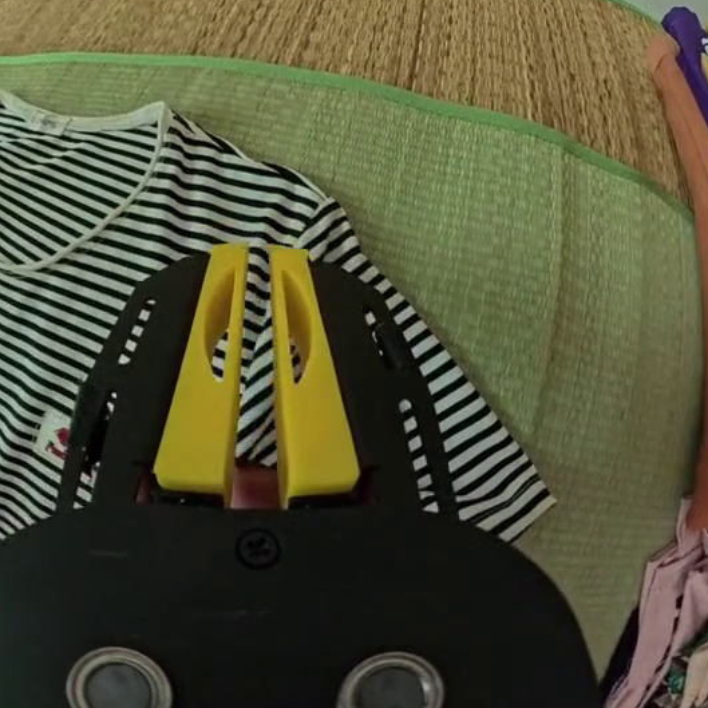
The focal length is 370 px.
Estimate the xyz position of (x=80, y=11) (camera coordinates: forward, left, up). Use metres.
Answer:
(0.240, 0.326, 0.418)

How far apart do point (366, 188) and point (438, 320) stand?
0.348ft

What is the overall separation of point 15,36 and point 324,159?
513 millimetres

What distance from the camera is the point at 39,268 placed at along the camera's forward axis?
223mm

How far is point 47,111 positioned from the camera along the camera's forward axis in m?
0.230

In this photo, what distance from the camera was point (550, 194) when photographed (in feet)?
0.835

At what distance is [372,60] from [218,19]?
0.170m

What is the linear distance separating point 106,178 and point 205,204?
0.334ft

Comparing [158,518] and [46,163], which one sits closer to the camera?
[158,518]

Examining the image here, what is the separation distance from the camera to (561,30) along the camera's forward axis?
0.280 metres

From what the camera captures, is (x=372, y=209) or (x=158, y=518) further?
(x=372, y=209)

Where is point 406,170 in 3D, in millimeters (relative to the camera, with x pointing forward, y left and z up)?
(255, -43, 132)

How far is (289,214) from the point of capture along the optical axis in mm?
241

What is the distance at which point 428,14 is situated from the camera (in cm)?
26.5

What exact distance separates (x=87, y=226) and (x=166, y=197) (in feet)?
0.251

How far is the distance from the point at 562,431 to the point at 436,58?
0.316 metres

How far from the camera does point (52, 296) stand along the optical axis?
0.741ft

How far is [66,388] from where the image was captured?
22.4 centimetres

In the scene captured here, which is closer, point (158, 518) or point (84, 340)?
point (158, 518)

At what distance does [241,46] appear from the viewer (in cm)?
25.2

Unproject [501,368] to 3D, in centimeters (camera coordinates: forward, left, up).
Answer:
(24.6, -9.7, -1.3)
